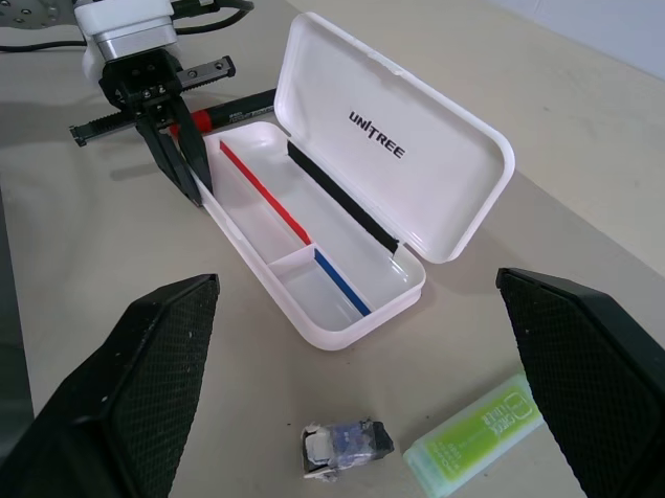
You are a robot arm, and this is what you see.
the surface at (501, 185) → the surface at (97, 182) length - 265mm
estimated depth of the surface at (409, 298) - 240mm
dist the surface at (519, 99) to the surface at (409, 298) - 325mm
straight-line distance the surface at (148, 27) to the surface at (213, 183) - 109mm
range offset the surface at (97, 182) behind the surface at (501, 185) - 84mm
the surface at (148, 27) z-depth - 231mm
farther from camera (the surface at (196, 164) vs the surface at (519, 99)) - The surface at (519, 99)
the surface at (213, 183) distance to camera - 305mm
